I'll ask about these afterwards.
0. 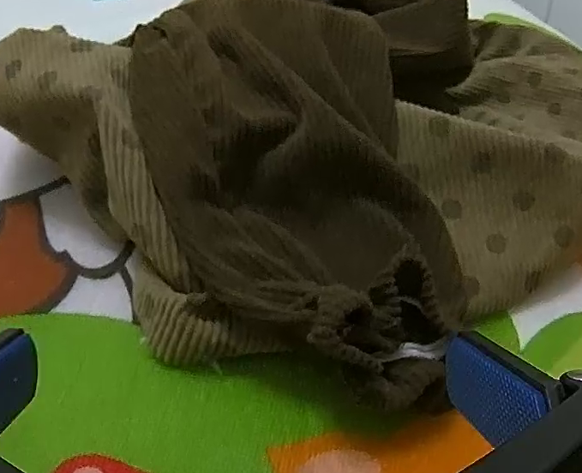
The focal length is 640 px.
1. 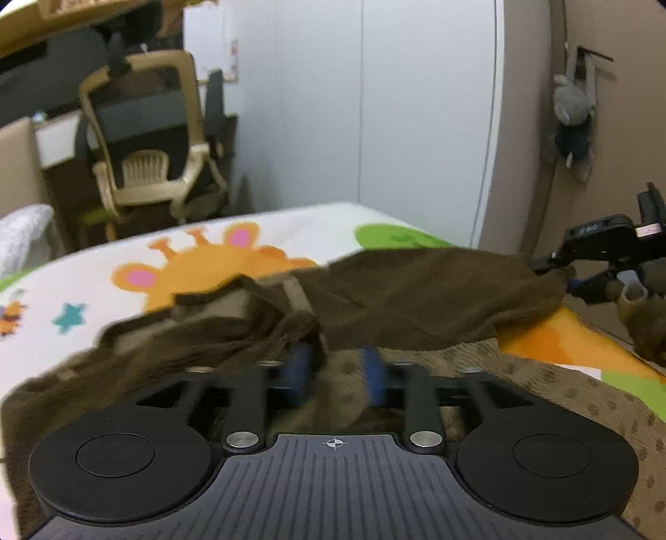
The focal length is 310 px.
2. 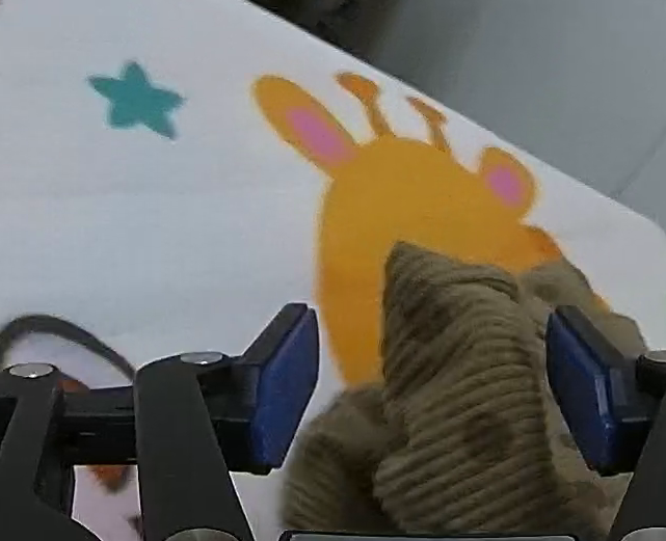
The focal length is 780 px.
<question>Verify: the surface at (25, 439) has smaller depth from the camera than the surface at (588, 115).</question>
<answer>yes</answer>
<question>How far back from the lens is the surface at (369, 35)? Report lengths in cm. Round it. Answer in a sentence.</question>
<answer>From where the picture was taken, the surface at (369, 35) is about 155 centimetres away.</answer>
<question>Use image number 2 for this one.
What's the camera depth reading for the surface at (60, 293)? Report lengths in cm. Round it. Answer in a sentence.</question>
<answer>The surface at (60, 293) appears at a camera distance of 24 centimetres.</answer>
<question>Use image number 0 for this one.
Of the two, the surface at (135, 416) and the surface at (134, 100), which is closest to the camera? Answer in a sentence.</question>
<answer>Of the surface at (135, 416) and the surface at (134, 100), the lower depth value goes to the surface at (135, 416).</answer>
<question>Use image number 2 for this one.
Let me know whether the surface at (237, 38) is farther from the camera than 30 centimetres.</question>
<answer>yes</answer>
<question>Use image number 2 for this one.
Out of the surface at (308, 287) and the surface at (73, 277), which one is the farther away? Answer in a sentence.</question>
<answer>Seen from the camera, of the surface at (308, 287) and the surface at (73, 277) the further one is the surface at (308, 287).</answer>
